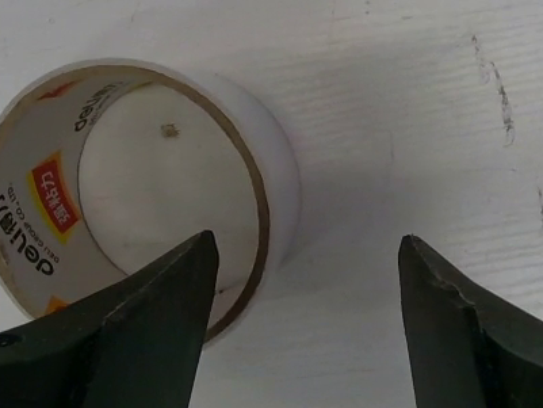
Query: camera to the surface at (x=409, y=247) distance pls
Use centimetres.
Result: About 13 centimetres.
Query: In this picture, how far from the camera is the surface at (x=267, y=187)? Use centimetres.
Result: About 14 centimetres.
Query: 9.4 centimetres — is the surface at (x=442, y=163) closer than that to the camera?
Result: No.
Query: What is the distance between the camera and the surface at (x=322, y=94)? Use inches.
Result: About 7 inches.
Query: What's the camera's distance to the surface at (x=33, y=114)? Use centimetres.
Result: About 15 centimetres.
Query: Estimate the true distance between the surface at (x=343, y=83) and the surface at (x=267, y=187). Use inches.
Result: About 2 inches.
